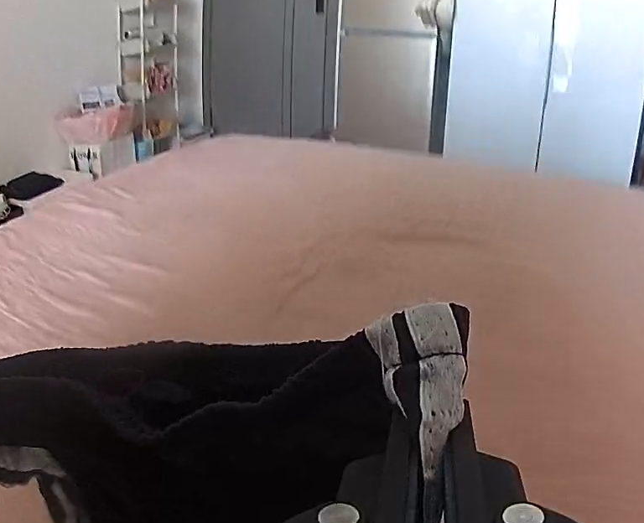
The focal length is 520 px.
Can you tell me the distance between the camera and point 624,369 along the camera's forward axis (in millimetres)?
473

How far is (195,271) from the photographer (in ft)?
2.353

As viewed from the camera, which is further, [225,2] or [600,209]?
[225,2]

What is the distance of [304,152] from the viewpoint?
4.270ft

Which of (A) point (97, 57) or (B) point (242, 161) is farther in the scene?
(A) point (97, 57)

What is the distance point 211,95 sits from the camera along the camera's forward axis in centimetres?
304.3

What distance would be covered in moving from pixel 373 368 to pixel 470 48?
1935 millimetres

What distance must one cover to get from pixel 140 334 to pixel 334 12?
2370mm

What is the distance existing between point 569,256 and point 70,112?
236.9 cm

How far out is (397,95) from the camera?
208.4cm

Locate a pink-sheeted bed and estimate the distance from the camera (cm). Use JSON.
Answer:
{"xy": [521, 242], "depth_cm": 77.2}

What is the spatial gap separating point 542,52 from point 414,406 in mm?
1914

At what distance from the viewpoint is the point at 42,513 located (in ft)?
1.089

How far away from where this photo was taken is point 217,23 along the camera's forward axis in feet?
9.272

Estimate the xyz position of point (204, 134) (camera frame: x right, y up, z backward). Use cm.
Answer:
(-74.4, 76.7, -303.7)

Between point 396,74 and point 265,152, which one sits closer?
point 265,152

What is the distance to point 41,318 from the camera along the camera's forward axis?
604 millimetres

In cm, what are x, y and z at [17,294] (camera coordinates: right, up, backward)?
(-45.4, -4.3, -65.7)
